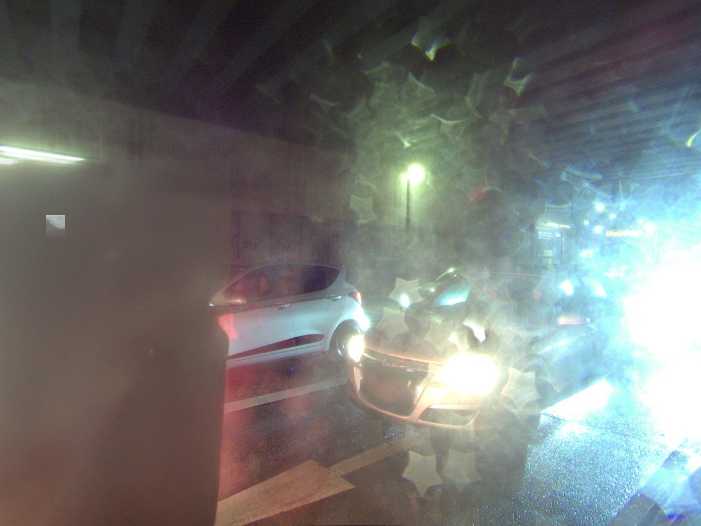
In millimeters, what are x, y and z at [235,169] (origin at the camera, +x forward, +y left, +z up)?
(11873, 3147, 2453)

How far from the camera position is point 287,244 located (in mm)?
13047

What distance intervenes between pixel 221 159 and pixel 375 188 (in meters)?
5.79

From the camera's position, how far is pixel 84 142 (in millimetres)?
9518

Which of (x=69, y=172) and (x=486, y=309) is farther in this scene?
(x=69, y=172)

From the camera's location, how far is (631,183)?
857 inches

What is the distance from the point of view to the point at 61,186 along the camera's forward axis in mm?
9191

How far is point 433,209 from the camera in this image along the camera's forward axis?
1765cm

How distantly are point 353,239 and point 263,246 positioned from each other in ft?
11.2

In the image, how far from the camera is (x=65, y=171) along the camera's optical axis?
9.22m

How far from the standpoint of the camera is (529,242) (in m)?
23.1

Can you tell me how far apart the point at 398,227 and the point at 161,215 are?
8.51 meters

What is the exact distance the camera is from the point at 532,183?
22.0 metres

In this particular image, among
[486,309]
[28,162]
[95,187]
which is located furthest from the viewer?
[95,187]

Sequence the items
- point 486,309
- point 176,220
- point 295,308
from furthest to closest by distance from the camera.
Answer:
point 176,220
point 295,308
point 486,309

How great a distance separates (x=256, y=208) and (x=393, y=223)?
5647 millimetres

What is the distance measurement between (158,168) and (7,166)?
2.90 meters

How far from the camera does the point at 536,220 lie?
23.6 meters

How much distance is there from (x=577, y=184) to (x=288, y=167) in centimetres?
1677

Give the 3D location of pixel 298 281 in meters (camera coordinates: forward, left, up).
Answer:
(6.04, 0.71, -0.25)

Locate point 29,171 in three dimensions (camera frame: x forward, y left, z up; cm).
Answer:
(882, 646, 178)

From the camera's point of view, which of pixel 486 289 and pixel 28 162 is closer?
pixel 486 289

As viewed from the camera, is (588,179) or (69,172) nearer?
(69,172)
